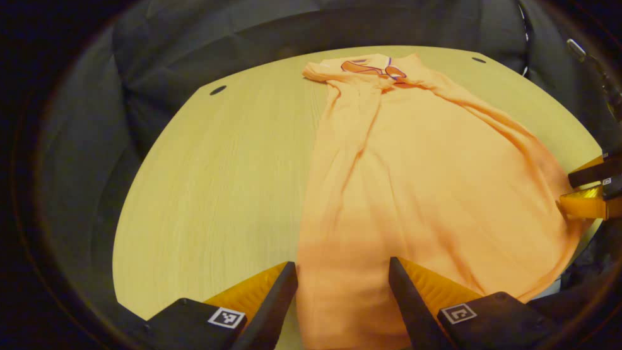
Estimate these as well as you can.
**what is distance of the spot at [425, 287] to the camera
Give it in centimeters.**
8.8

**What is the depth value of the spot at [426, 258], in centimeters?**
13.6

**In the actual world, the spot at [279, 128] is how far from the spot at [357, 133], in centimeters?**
12.5

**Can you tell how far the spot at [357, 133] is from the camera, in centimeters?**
24.9

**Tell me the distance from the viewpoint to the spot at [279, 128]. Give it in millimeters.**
305

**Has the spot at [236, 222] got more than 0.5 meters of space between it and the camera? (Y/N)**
N

